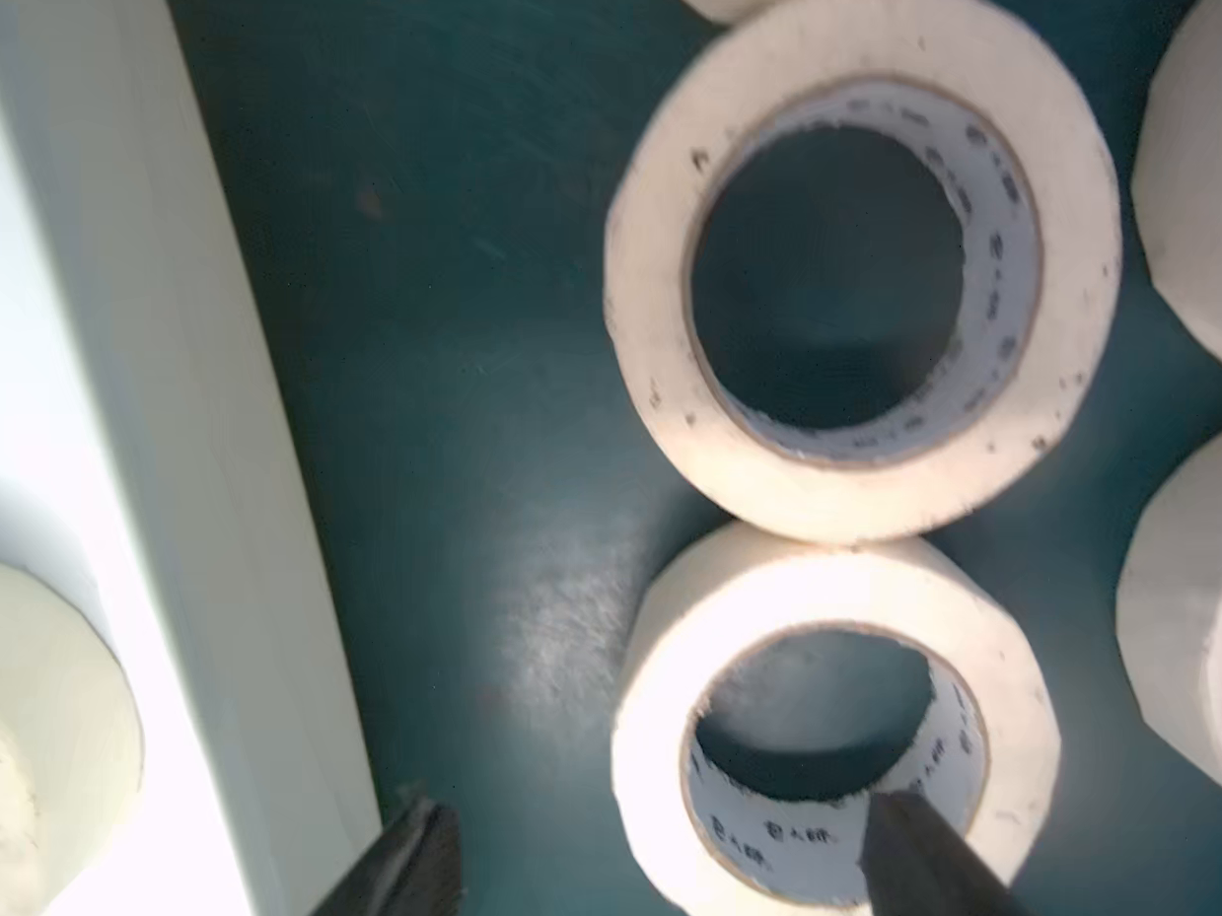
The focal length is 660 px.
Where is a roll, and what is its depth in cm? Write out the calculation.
Location: (908, 63)
Edge pixels: (606, 264), (1117, 264)
Size in the image = 1117 - 606 = 511 px
Actual size ≈ 11.5 cm
Distance from the camera = focal length × actual size / size in the image = 660 × 11.5 / 511 = 14.9 cm
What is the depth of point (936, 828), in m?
0.08
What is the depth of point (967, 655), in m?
0.17
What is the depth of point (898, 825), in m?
0.09
